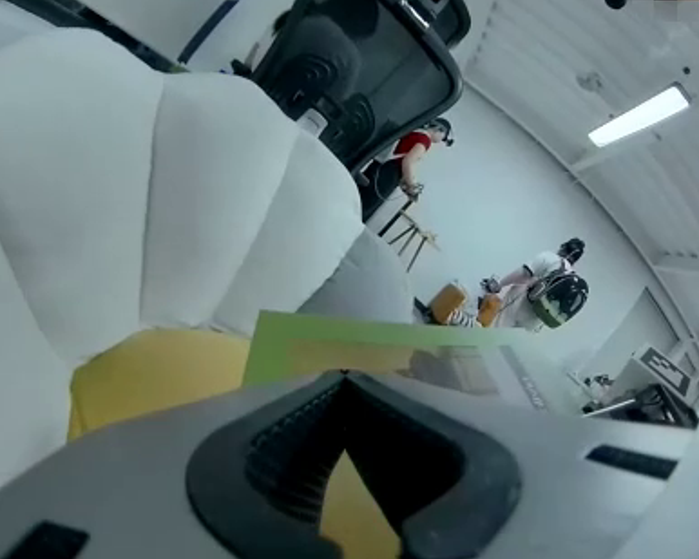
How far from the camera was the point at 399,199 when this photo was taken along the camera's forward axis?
9.996 ft

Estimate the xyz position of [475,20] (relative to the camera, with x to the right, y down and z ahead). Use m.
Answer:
(1.291, -2.497, 1.849)

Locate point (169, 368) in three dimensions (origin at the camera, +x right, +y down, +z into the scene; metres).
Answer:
(-0.212, 0.112, 0.288)

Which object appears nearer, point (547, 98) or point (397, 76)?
point (397, 76)

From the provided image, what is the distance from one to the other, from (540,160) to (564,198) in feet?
1.885

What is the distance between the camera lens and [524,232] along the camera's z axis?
3.031m

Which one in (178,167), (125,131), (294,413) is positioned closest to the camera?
(294,413)

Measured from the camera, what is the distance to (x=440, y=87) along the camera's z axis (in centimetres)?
63.4

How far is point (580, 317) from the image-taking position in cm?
303.7

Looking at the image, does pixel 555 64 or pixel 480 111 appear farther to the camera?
pixel 480 111

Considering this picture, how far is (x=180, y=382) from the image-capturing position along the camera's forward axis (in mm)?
280

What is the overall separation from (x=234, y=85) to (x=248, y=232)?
0.220 meters

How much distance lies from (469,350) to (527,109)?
156.50 inches

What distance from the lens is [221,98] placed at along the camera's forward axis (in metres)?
0.298

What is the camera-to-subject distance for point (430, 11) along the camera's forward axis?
46.2 centimetres

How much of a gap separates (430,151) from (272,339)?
3468 mm

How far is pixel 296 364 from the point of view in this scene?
0.548 feet

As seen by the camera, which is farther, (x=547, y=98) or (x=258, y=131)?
(x=547, y=98)

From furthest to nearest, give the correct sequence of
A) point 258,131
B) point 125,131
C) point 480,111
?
point 480,111, point 258,131, point 125,131

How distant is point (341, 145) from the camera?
2.435 ft

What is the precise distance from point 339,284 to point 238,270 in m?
0.186

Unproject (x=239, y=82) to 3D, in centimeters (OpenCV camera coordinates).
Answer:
(-16.5, -29.4, 32.8)

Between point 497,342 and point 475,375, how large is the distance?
0.047m
